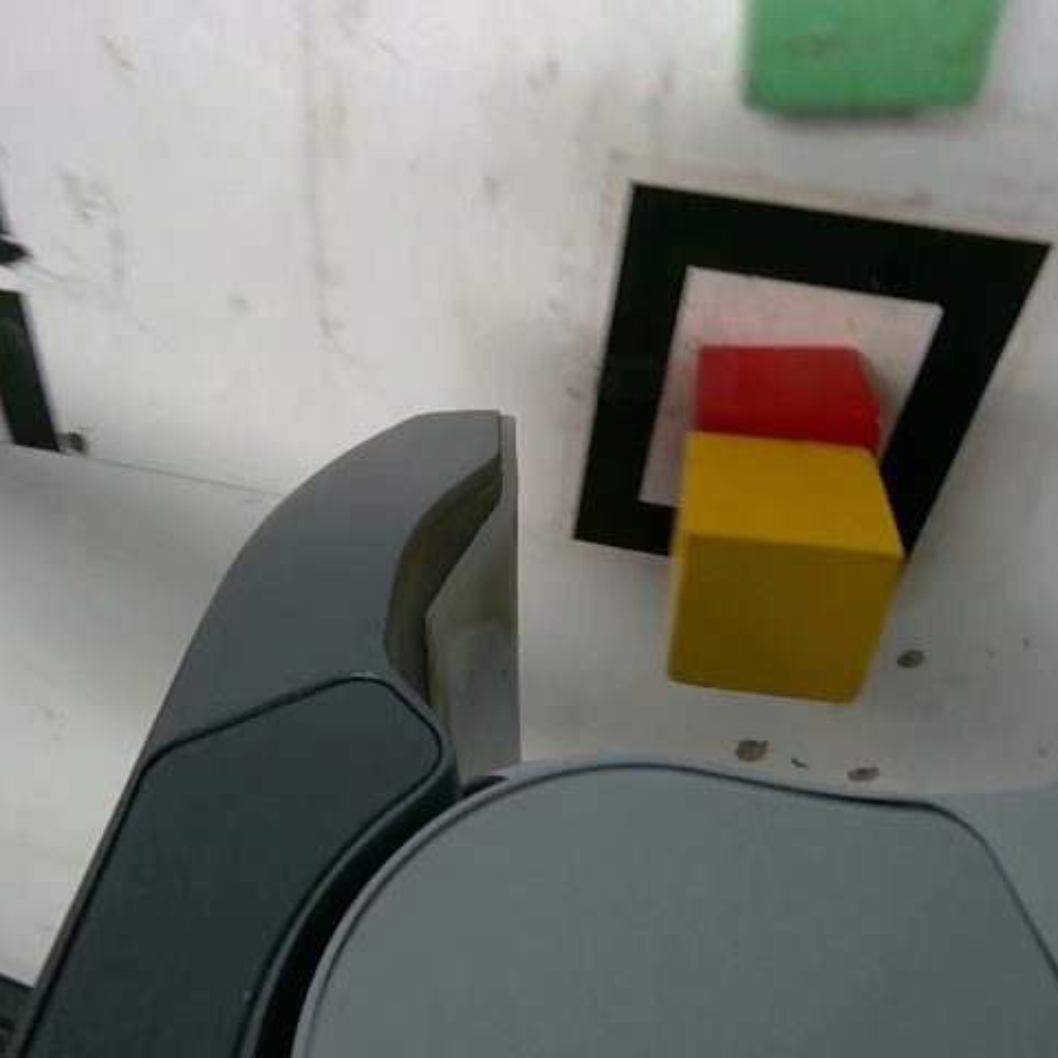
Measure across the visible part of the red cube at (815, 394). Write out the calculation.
Actual size ≈ 4.1 cm
Endpoints: (697, 378), (880, 403)
Size in the image = sqrt((880 - 697)^2 + (403 - 378)^2) = 185 px
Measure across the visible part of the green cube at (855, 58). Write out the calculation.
Actual size ≈ 4.1 cm
Endpoints: (743, 58), (990, 58)
Size in the image = 990 - 743 = 247 px
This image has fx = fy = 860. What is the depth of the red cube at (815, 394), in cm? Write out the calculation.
Distance = focal length * actual size / size in the image = 860 * 4.1 / 185 = 19.1 cm
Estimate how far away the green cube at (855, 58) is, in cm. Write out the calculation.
Distance = focal length * actual size / size in the image = 860 * 4.1 / 247 = 14.3 cm
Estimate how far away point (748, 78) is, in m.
0.155
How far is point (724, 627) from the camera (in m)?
0.172
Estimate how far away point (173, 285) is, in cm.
24.1
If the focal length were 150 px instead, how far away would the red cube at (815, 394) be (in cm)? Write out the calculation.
Distance = focal length * actual size / size in the image = 150 * 4.1 / 185 = 3.3 cm
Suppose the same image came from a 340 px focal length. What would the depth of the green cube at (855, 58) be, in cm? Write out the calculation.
Distance = focal length * actual size / size in the image = 340 * 4.1 / 247 = 5.6 cm
